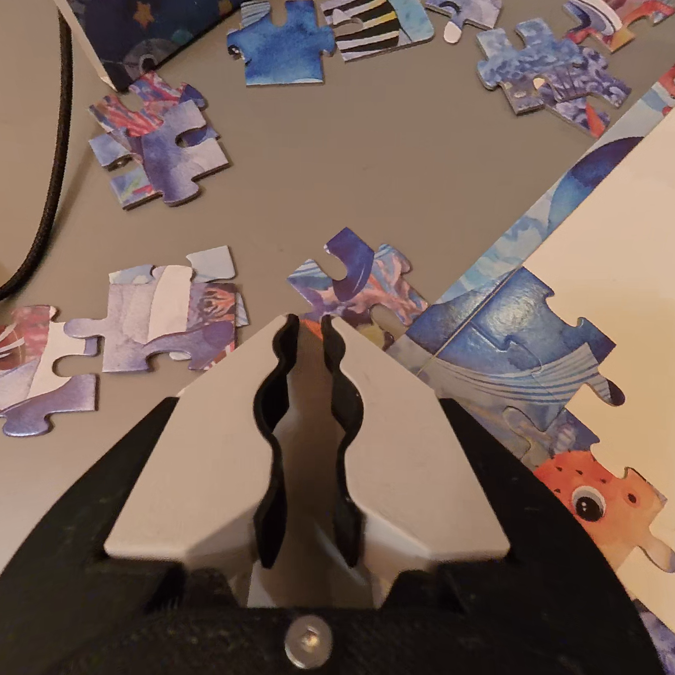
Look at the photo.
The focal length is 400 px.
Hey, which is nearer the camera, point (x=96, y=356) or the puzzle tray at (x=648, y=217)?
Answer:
point (x=96, y=356)
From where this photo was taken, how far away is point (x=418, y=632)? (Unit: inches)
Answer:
about 1.9 inches
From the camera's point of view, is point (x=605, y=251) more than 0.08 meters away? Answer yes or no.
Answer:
yes
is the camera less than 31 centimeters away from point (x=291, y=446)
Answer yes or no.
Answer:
yes
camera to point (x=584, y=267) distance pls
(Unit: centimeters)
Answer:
about 17.4 centimeters
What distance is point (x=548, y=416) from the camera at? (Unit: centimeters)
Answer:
about 15.4 centimeters
